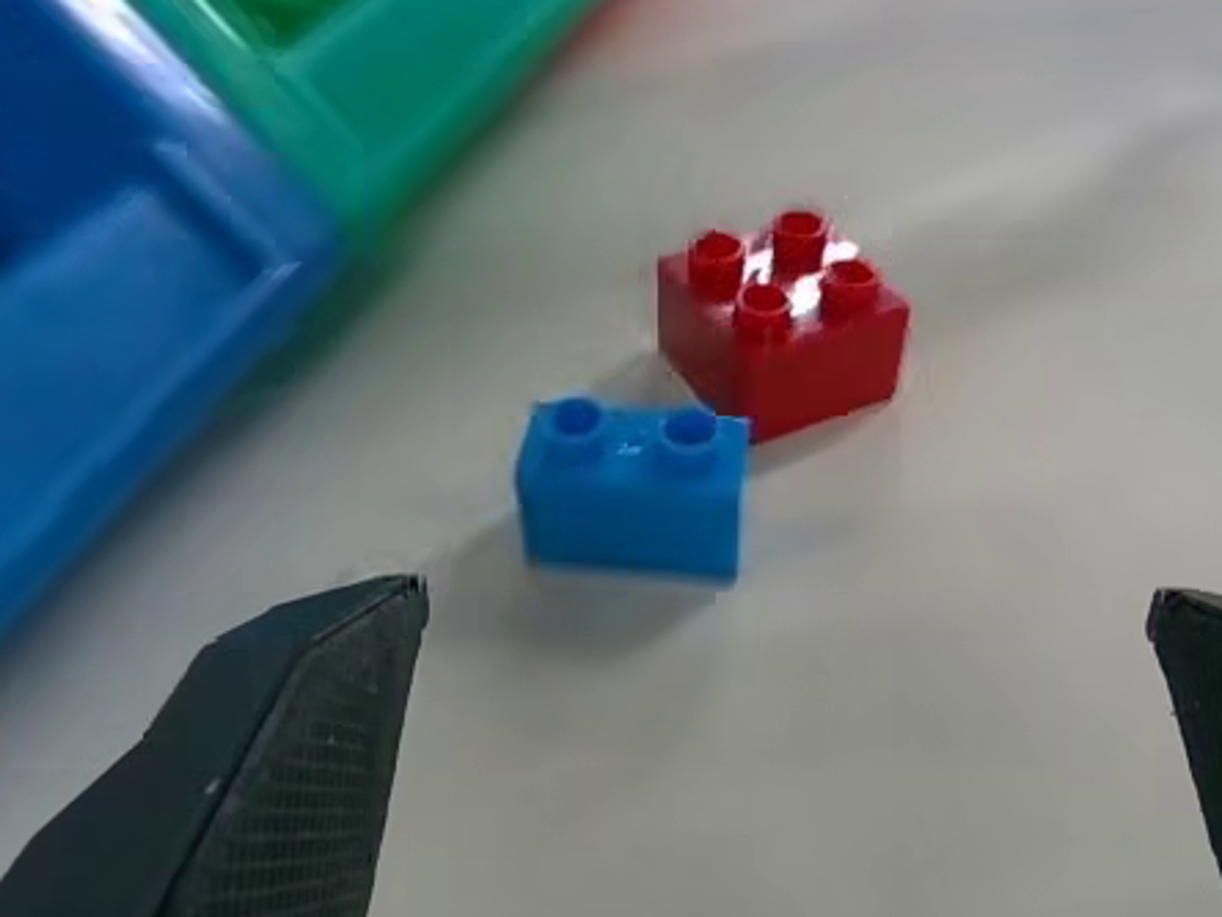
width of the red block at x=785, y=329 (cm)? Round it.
4 cm
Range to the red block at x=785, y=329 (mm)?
181 mm
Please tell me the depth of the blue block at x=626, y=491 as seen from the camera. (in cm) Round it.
16 cm
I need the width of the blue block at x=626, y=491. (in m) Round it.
0.03 m
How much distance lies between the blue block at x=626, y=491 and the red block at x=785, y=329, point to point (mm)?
43 mm
